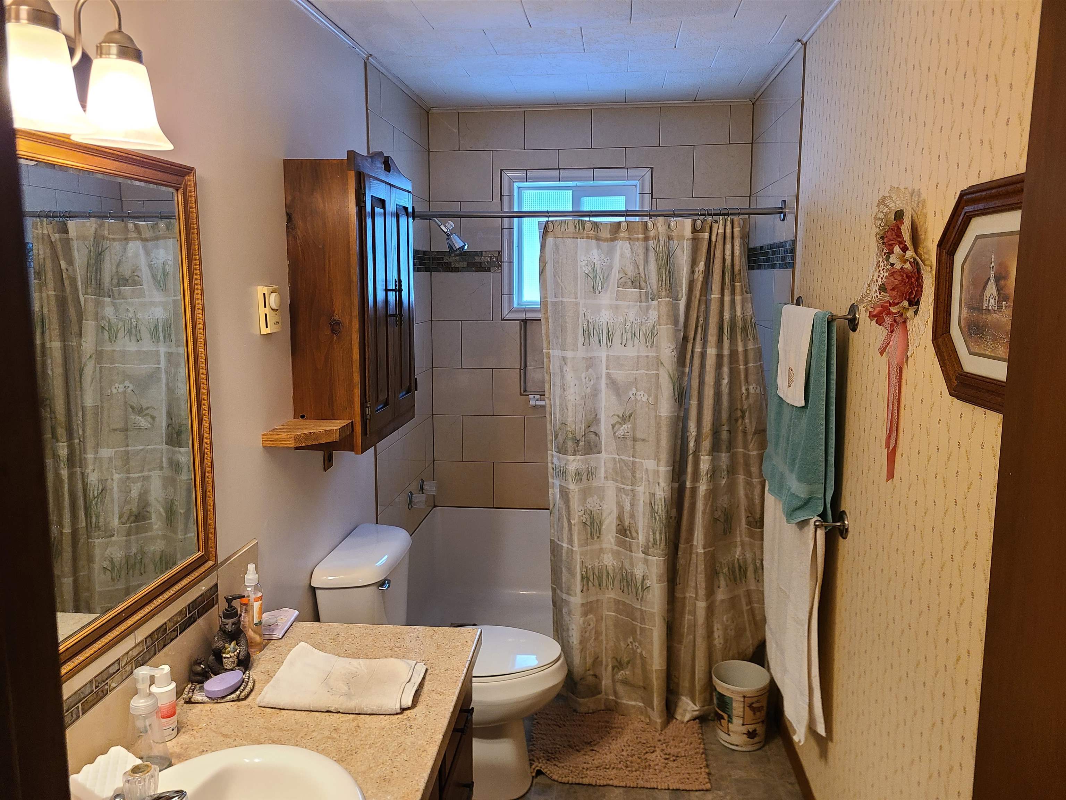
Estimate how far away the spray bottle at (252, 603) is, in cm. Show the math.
Edges: (250, 563), (253, 654)
Actual size ≈ 21.0 cm
Apparent size = √((253 − 250)² + (654 − 563)²) = 91 px
Focal length ≈ 800 px
Depth = focal length × actual size / apparent size = 800 × 21.0 / 91 = 184.6 cm
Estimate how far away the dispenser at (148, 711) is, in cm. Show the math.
Edges: (141, 666), (160, 770)
Actual size ≈ 18.6 cm
Apparent size = √((160 − 141)² + (770 − 666)²) = 106 px
Depth = focal length × actual size / apparent size = 800 × 18.6 / 106 = 140.4 cm
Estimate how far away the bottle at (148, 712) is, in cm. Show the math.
Edges: (142, 666), (160, 770)
Actual size ≈ 18.6 cm
Apparent size = √((160 − 142)² + (770 − 666)²) = 106 px
Depth = focal length × actual size / apparent size = 800 × 18.6 / 106 = 140.4 cm
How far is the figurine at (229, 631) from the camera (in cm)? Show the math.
Edges: (236, 594), (243, 672)
Actual size ≈ 17.2 cm
Apparent size = √((243 − 236)² + (672 − 594)²) = 78 px
Depth = focal length × actual size / apparent size = 800 × 17.2 / 78 = 176.4 cm
